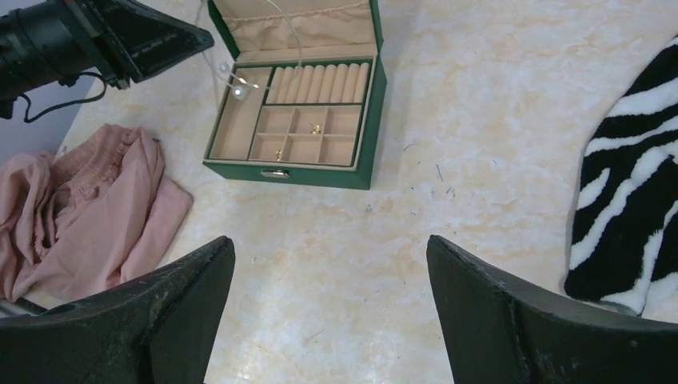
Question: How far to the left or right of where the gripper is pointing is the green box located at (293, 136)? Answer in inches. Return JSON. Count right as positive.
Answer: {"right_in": -2.2}

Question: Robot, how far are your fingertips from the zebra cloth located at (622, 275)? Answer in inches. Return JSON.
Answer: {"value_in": 12.2}

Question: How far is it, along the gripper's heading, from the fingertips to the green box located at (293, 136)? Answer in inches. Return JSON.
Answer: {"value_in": 10.7}

